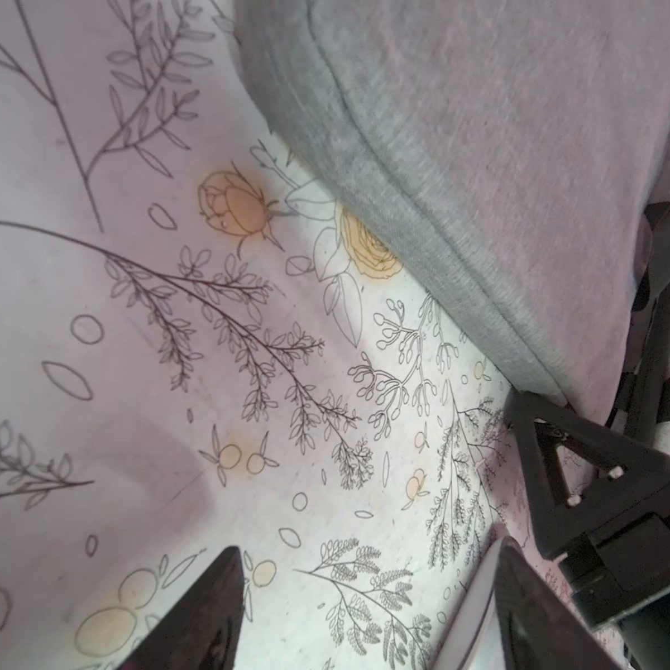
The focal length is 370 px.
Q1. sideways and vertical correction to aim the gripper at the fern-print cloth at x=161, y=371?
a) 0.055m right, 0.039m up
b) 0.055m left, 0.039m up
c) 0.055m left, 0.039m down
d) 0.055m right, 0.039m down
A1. b

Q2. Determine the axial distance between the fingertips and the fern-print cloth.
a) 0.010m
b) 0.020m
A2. b

